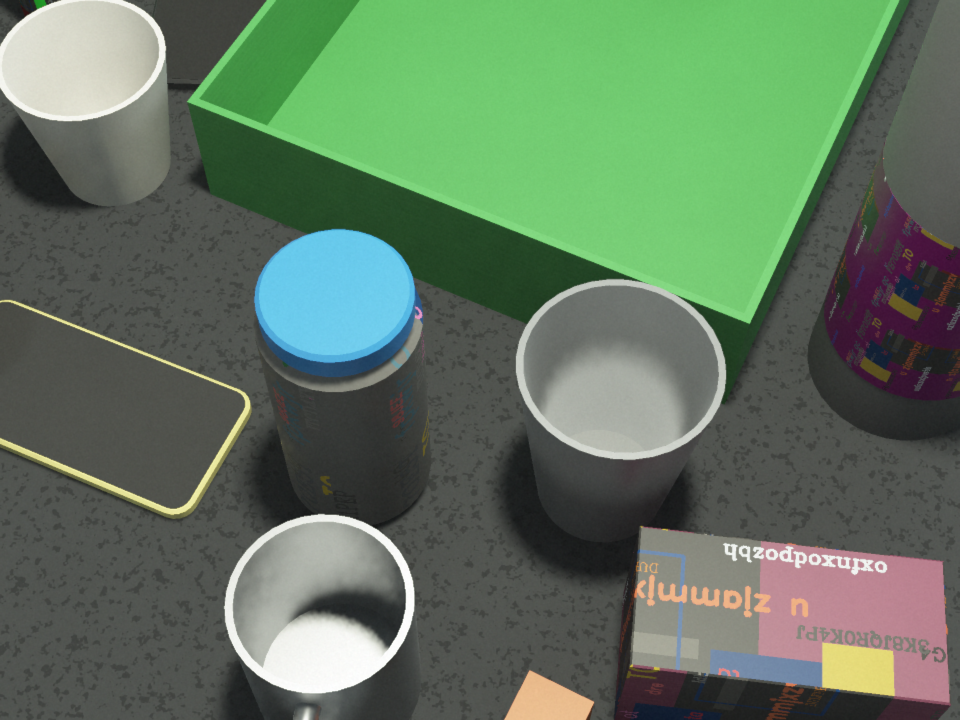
**between the box at pixel (x=779, y=632) and the cup at pixel (x=615, y=399) which is further from camera**
From the camera's viewpoint, the farther of the box at pixel (x=779, y=632) and the cup at pixel (x=615, y=399) is the cup.

**Estimate the camera's range to the jar at pixel (x=346, y=373).**
Measured from the camera, the jar at pixel (x=346, y=373) is 0.548 metres away.

**Can you tell how far point (x=359, y=633) is from the camera?**
Measured from the camera, point (x=359, y=633) is 0.637 metres away.

**what depth is point (x=467, y=199) at**
Point (x=467, y=199) lies at roughly 0.766 metres from the camera.

**How much distance lies between the cup at pixel (x=615, y=399) and the box at pixel (x=779, y=632), point to point?**
A straight line from the cup at pixel (x=615, y=399) to the box at pixel (x=779, y=632) would be 0.151 metres long.

**For my depth test, please say which of point (x=632, y=166) and point (x=604, y=633) is the farther object.**
In this photo, of point (x=632, y=166) and point (x=604, y=633), the more distant one is point (x=632, y=166).

**depth from camera for point (x=623, y=256)**
Looking through the camera, point (x=623, y=256) is about 0.747 metres away.

